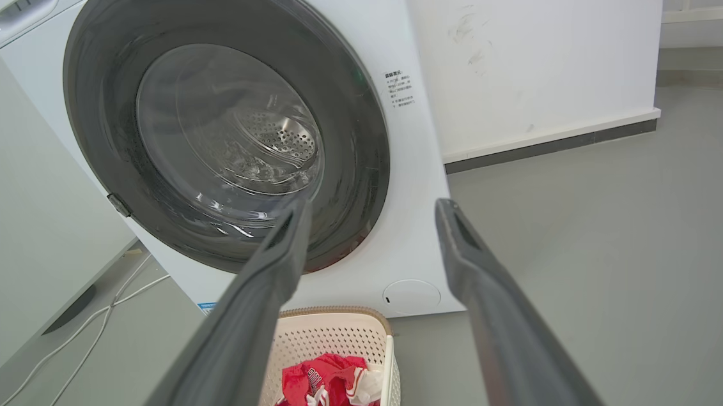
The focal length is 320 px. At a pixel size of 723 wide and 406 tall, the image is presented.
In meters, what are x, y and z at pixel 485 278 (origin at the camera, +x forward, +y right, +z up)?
(0.080, 0.031, -0.019)

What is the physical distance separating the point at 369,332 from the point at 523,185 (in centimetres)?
67.6

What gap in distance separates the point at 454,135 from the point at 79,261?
4.695 feet

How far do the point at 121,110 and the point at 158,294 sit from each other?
0.861 m

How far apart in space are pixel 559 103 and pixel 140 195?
43.77 inches

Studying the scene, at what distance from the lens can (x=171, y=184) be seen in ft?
1.847

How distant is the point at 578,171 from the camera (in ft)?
3.056

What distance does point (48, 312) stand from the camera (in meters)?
1.049

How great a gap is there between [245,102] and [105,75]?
184 mm

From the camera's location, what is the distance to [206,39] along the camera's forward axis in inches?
15.37

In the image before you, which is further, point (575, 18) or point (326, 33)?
point (575, 18)

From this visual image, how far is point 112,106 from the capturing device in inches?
18.08

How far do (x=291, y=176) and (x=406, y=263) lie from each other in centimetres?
26.5

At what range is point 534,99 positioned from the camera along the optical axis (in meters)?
0.952

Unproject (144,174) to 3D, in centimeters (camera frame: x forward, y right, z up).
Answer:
(53.6, -37.0, 4.8)

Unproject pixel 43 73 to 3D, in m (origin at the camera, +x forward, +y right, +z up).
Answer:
(0.460, -0.485, 0.197)

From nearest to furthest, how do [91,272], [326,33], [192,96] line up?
[326,33] < [192,96] < [91,272]

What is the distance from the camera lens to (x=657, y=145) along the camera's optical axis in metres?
0.903

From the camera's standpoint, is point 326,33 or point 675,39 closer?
point 326,33

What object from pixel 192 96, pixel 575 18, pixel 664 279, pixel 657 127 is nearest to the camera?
pixel 192 96

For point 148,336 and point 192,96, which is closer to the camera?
point 192,96

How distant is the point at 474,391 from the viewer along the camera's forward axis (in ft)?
1.818

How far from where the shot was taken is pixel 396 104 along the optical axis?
1.378ft
